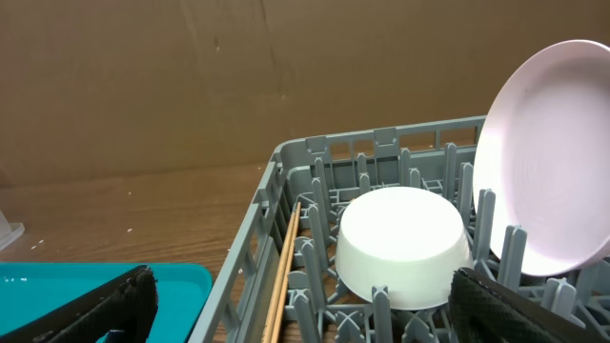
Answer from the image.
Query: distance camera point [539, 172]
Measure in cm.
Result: The camera is 26.3 cm from point [539, 172].
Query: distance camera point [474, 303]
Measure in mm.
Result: It's roughly 82 mm from the lens.
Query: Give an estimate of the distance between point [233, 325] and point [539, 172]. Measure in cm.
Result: My estimate is 27.9 cm.
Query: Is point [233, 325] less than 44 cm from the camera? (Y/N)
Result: Y
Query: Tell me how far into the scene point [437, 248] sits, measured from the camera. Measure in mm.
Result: It's 222 mm away.
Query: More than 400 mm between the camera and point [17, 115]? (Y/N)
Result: Y
